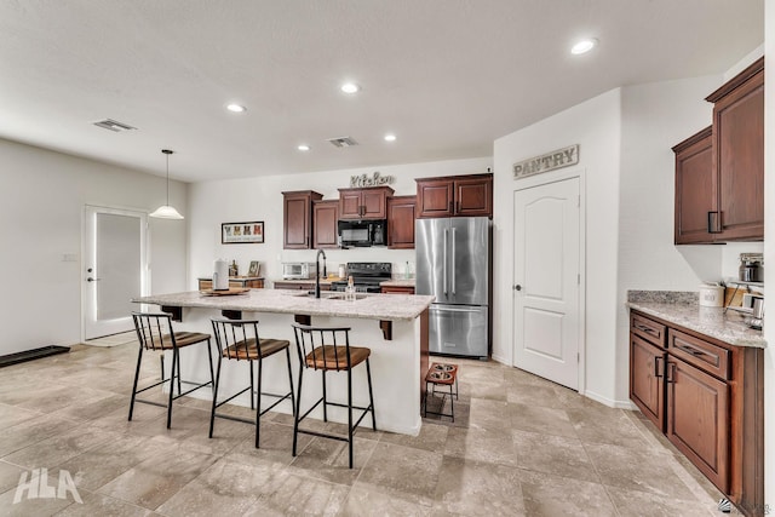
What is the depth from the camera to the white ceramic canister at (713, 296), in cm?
256.2
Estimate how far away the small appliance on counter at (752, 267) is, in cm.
237.1
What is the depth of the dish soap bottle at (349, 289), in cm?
290.6
